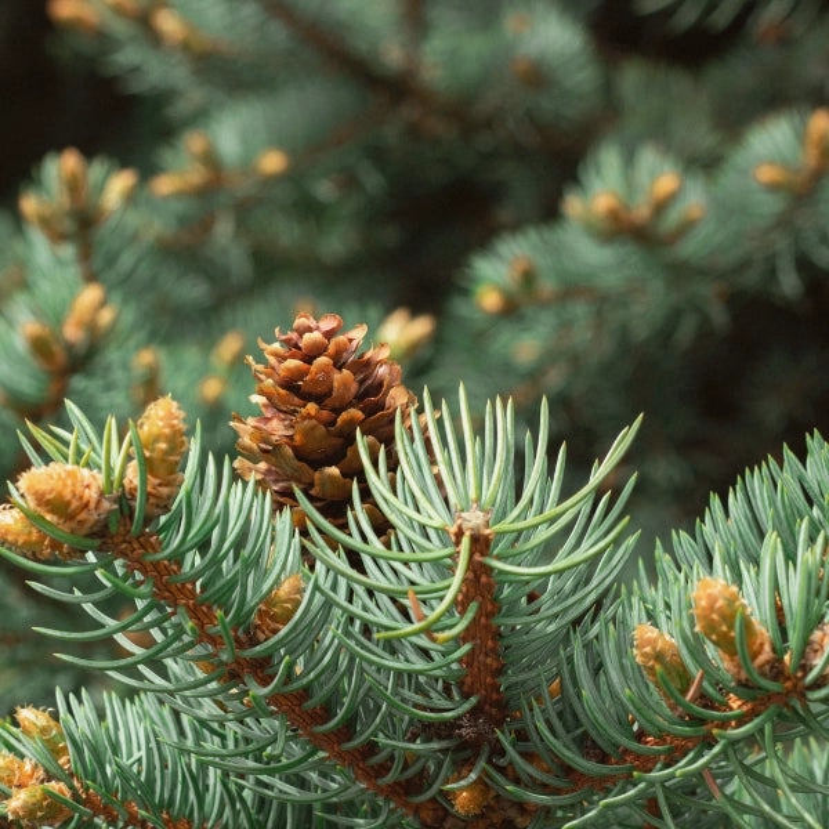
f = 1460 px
<question>Using depth, how far is the pine cone @ (319, 416) from the brown branch stem @ (257, 670)? No need to be exact.</question>
<answer>7 cm</answer>
<question>Using depth, how far is the surface at (7, 532) from the surface at (69, 484)? No need to be exact.</question>
<answer>2 cm</answer>
<question>Using depth, how far is the surface at (475, 524) from the surface at (791, 706)? No need to be exact.</question>
<answer>8 cm</answer>
